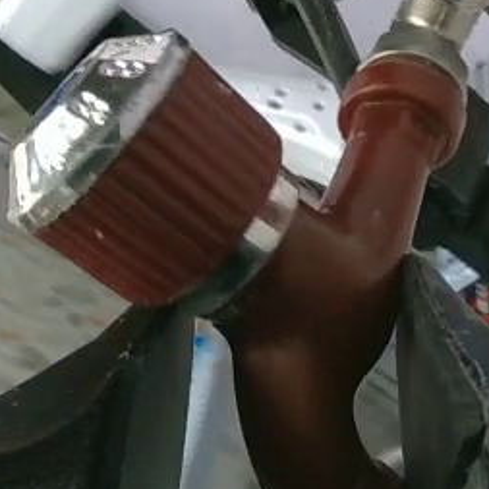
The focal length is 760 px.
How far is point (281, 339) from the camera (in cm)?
12.2
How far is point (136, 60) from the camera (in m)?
0.111
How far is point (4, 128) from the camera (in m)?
0.836
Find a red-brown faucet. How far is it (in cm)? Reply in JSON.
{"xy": [145, 172], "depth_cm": 10.2}
